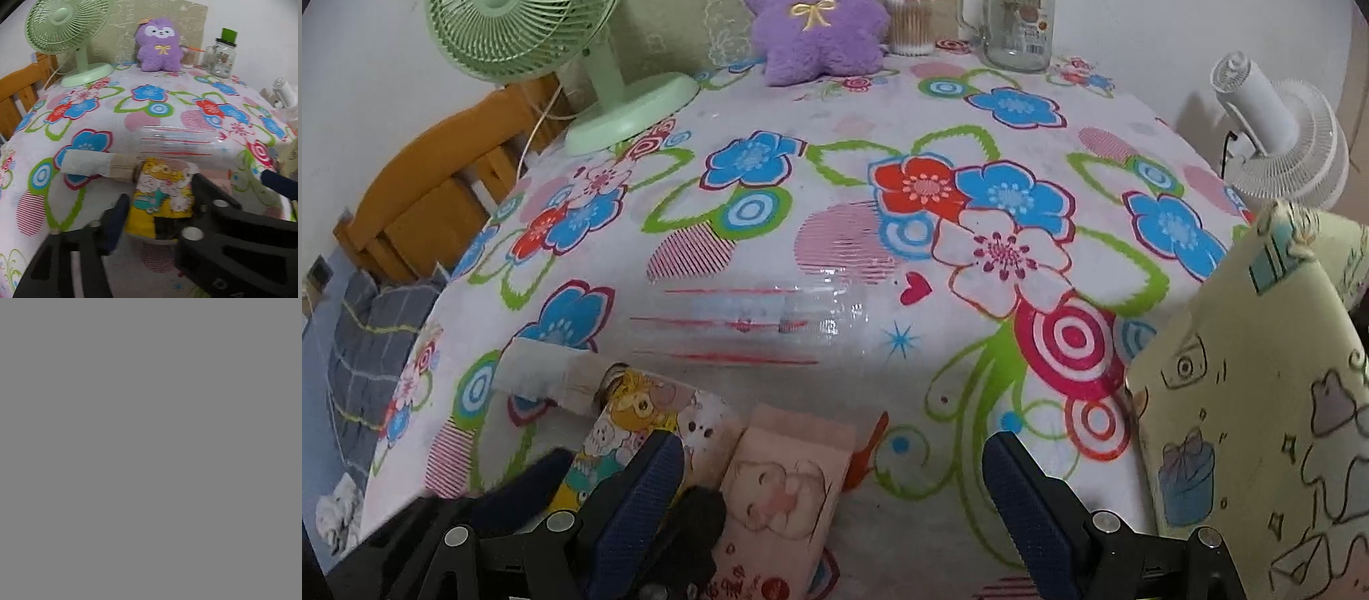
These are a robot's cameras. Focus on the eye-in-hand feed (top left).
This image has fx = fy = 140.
**Question:** depth from camera for the yellow cartoon tissue pack at [162, 190]
Answer in inches. Digits only.
**Answer:** 4.4

**Question:** How far is it from the yellow cartoon tissue pack at [162, 190] over to point [157, 38]? Answer in inches. Digits only.
**Answer:** 16.4

**Question:** Which is the far one, point [117, 149] or the flowered tablecloth at [86, 195]?
**Answer:** point [117, 149]

**Question:** dist the flowered tablecloth at [86, 195] to point [117, 149]? Answer in inches. Digits only.
**Answer:** 2.7

